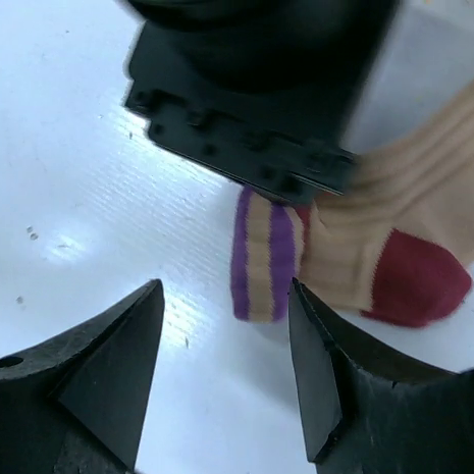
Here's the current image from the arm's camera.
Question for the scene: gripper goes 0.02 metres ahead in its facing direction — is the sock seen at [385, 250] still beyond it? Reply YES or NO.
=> YES.
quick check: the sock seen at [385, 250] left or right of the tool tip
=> right
